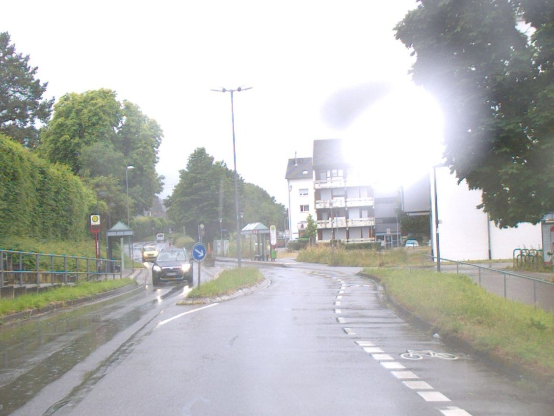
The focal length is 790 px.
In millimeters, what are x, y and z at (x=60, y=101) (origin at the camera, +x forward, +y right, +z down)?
(76700, -21075, -9801)

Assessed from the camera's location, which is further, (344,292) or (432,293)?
(344,292)

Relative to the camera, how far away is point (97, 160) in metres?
69.0

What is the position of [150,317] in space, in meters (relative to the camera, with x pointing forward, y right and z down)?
(17.74, -2.84, 2.34)

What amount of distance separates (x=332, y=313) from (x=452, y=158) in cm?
511

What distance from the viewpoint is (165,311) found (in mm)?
18988

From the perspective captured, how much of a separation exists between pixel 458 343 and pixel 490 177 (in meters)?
2.60

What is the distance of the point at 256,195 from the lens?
21.4m

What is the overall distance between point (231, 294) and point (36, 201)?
17.9 meters

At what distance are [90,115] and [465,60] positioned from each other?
64.5m

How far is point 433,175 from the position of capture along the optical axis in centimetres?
4816

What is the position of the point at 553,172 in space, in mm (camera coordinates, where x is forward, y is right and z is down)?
(12111, 4172, -515)

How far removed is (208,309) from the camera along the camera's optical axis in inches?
830

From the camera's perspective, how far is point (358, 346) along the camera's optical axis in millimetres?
12194

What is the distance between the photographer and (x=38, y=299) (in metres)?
20.9

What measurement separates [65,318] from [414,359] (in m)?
14.1

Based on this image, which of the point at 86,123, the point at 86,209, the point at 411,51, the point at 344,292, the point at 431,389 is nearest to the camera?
the point at 431,389

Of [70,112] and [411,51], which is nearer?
[411,51]

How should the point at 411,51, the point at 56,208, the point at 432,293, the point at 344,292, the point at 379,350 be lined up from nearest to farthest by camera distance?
the point at 379,350, the point at 411,51, the point at 432,293, the point at 344,292, the point at 56,208

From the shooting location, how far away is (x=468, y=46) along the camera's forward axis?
506 inches

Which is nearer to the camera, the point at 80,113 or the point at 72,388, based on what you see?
the point at 72,388

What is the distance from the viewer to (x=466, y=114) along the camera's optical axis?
41.4 feet

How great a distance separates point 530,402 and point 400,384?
144 centimetres
